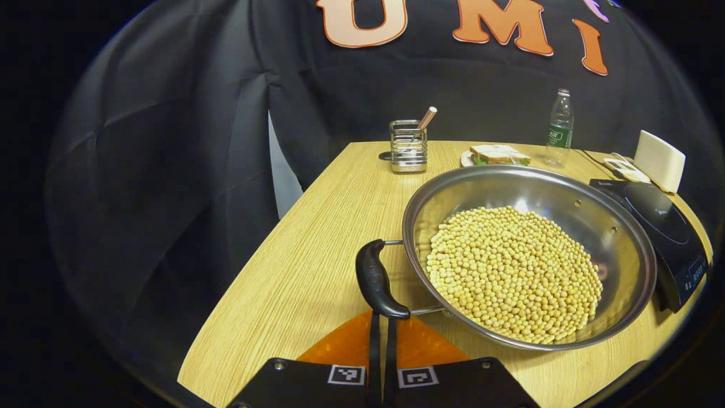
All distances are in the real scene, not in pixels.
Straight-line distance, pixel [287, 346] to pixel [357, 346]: 10.1 cm.
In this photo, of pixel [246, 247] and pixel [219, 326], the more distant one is pixel [246, 247].
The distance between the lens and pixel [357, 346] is 9.3 cm.
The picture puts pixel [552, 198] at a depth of 23.4 cm.
